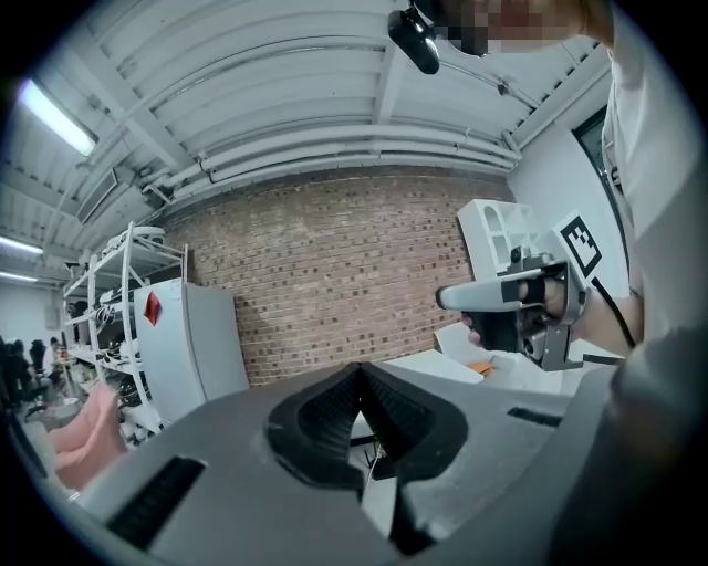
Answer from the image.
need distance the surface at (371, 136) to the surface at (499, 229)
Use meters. 1.41 m
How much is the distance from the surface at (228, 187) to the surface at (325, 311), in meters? 1.60 m
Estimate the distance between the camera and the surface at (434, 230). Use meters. 1.47 m
